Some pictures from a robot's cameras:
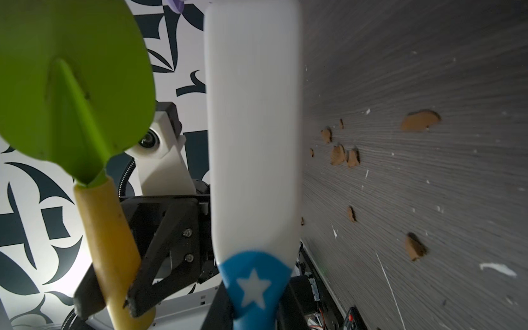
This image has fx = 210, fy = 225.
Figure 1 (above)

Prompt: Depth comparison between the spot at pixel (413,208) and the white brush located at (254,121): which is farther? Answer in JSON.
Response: {"answer": "spot at pixel (413,208)"}

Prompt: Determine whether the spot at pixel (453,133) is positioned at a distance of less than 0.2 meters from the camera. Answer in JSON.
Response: {"answer": true}

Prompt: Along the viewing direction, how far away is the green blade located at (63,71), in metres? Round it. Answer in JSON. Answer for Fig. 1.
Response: {"answer_m": 0.08}

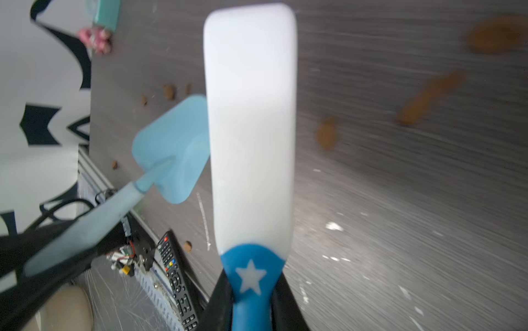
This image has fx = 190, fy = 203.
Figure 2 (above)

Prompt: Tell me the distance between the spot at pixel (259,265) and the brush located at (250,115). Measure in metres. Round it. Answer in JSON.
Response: {"answer_m": 0.05}

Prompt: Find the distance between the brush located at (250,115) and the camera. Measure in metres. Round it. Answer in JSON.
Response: {"answer_m": 0.07}

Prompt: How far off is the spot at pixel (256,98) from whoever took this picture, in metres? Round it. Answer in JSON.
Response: {"answer_m": 0.07}

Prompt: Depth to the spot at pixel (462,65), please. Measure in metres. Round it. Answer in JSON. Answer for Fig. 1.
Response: {"answer_m": 0.12}

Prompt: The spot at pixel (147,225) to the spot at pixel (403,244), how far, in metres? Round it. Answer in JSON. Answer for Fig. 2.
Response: {"answer_m": 0.39}

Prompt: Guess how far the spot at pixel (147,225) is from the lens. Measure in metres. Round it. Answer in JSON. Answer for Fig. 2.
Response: {"answer_m": 0.36}

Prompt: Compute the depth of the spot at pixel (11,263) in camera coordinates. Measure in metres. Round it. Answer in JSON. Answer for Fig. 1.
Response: {"answer_m": 0.63}

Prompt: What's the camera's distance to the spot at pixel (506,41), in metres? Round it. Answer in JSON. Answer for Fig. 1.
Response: {"answer_m": 0.10}

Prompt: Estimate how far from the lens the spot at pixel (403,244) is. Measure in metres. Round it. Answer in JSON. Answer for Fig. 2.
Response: {"answer_m": 0.14}

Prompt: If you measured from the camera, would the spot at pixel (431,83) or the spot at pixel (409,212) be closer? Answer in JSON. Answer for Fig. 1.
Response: {"answer": "spot at pixel (431,83)"}

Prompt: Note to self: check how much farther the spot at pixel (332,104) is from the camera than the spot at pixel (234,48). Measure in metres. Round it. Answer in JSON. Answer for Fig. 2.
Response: {"answer_m": 0.09}

